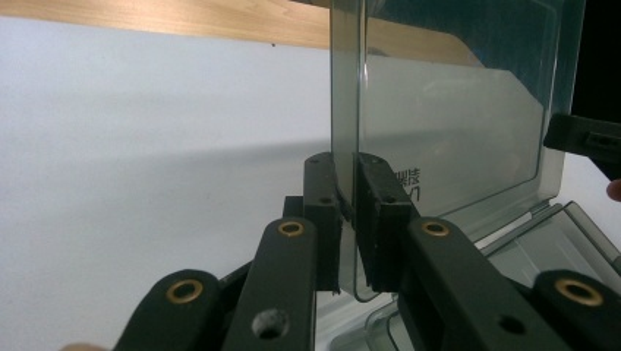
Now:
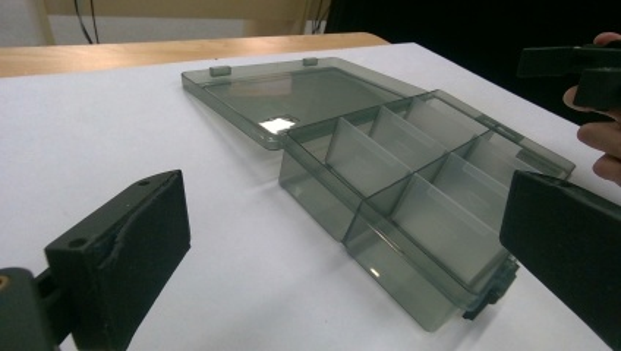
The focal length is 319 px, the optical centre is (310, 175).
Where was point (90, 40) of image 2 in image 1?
out of view
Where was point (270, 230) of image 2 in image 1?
out of view
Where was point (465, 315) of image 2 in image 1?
out of view
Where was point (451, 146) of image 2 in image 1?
hidden
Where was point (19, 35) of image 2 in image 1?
out of view
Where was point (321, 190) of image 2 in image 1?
out of view
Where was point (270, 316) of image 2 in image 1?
out of view
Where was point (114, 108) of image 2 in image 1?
[94, 118]
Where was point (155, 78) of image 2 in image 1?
[178, 62]
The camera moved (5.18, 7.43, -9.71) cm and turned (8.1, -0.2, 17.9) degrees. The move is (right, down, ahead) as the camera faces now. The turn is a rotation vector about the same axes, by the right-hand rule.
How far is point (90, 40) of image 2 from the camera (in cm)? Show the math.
Match in image 1: out of view, so can't triangulate
Depth ≈ 122.8 cm
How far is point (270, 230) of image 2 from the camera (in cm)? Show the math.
Match in image 1: out of view, so can't triangulate
Depth ≈ 18.5 cm
